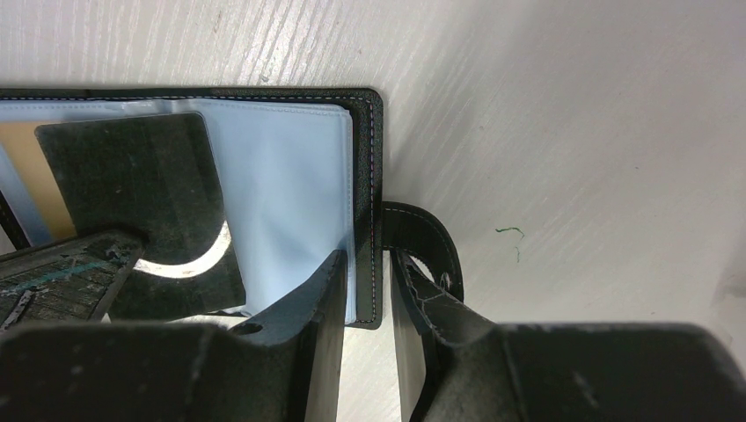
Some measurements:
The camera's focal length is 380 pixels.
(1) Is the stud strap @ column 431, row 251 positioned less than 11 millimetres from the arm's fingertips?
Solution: No.
